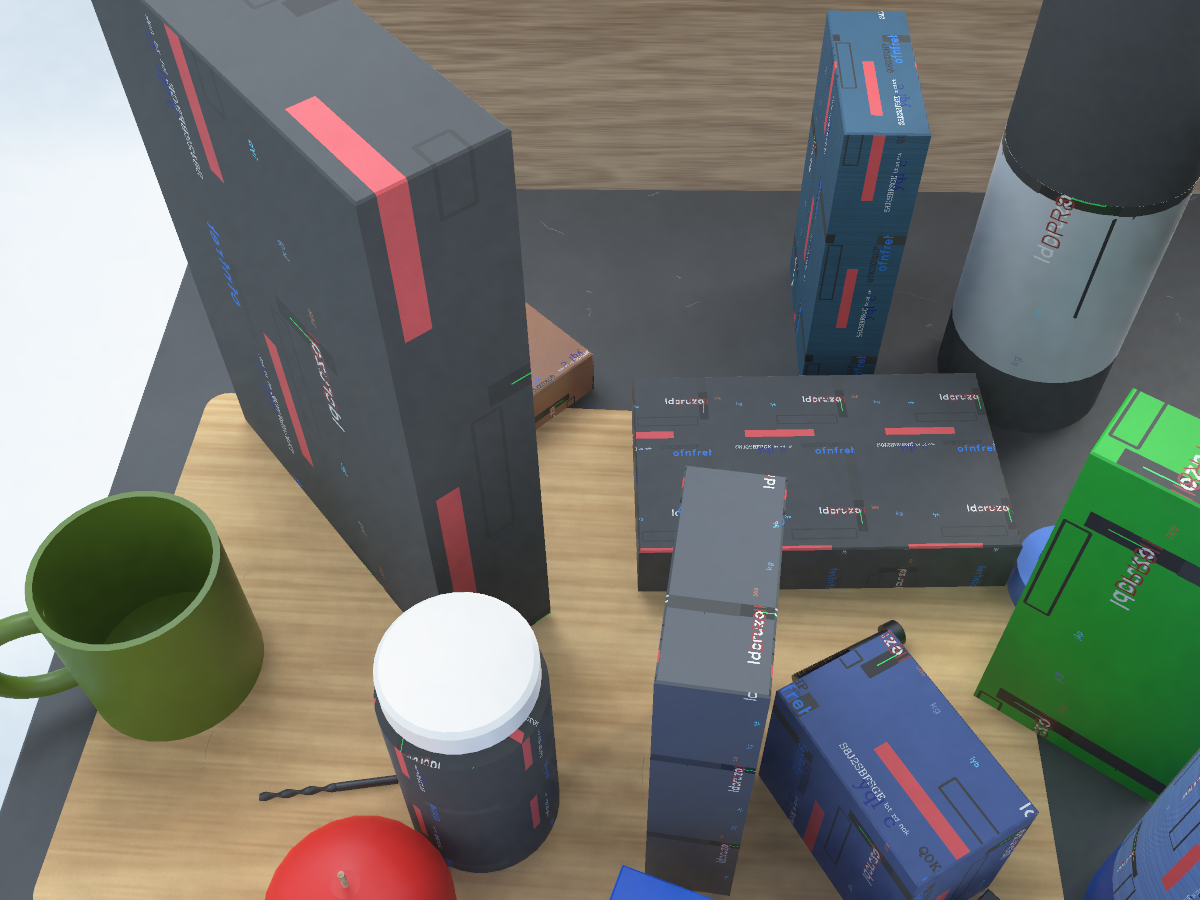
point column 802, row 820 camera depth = 0.51 meters
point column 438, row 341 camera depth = 0.41 meters
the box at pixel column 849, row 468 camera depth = 0.60 meters
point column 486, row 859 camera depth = 0.49 meters
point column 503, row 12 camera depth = 0.88 meters
